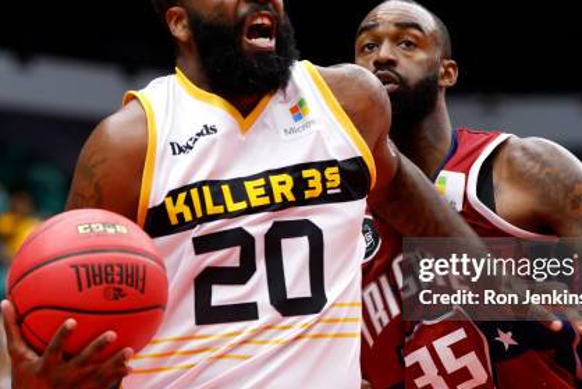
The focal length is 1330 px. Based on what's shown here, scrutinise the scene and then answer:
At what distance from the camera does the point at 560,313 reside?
443cm

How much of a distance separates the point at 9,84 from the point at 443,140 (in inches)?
444

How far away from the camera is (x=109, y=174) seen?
11.8ft

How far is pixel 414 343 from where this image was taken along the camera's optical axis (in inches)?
191

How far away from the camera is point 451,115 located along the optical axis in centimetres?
1744

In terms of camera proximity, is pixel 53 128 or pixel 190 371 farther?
pixel 53 128

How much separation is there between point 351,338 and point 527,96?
1448 centimetres

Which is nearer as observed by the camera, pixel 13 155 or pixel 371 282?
pixel 371 282

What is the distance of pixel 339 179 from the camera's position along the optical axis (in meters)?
3.74

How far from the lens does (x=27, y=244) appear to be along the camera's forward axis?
3.42 m

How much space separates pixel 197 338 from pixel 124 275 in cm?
38

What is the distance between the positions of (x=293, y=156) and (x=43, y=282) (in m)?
0.80

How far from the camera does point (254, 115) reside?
3797 mm

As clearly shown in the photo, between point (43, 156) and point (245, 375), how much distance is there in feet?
40.2

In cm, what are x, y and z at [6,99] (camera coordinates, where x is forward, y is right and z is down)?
(1555, -332, -110)

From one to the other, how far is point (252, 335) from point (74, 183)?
644 millimetres

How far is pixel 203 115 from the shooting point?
12.3ft

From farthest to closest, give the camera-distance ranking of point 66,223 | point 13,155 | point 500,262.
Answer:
point 13,155 → point 500,262 → point 66,223

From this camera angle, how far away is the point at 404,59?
5.15 metres

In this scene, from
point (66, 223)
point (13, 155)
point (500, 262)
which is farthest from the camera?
point (13, 155)

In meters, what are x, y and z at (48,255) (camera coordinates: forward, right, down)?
(3.35, -0.61, 0.15)

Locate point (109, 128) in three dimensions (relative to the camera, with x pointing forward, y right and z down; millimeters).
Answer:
(3622, -494, -178)

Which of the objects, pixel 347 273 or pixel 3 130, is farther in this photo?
pixel 3 130
